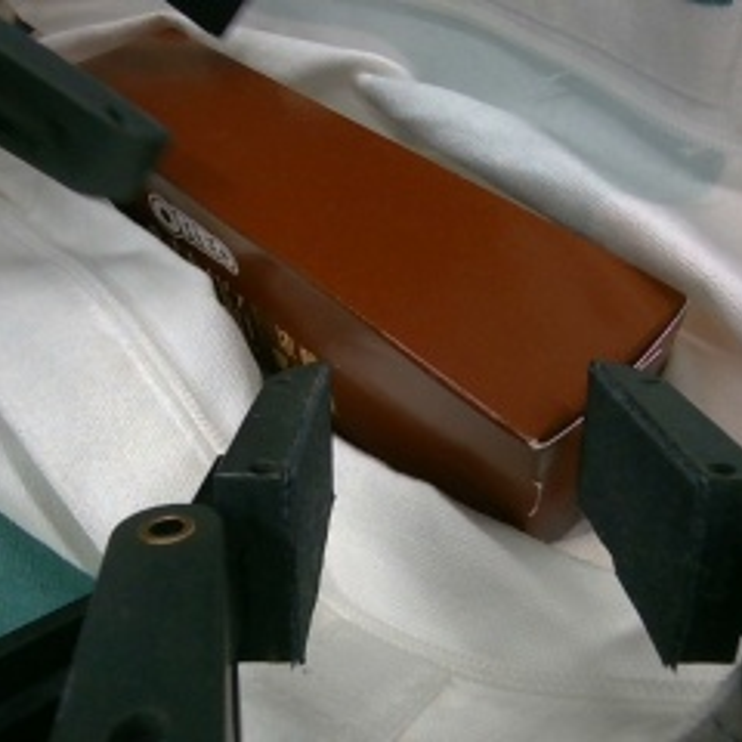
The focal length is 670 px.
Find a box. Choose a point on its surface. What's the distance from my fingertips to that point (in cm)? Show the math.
Where the fingertips would meet: pixel (453, 409), depth: about 11.2 cm
Box: pixel (412, 279), depth: about 13.5 cm
Forward = object depth - fingertip depth = 13.5 - 11.2 = 2.3 cm
Right of the fingertips: about -0.6 cm
Down from the fingertips: about -2.5 cm
Distance = sqrt(forward^2 + right^2 + down^2) = sqrt(2.3^2 + (-0.6)^2 + (-2.5)^2) = 3.4 cm
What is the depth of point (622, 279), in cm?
13.4
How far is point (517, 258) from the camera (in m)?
0.138
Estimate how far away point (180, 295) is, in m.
0.162
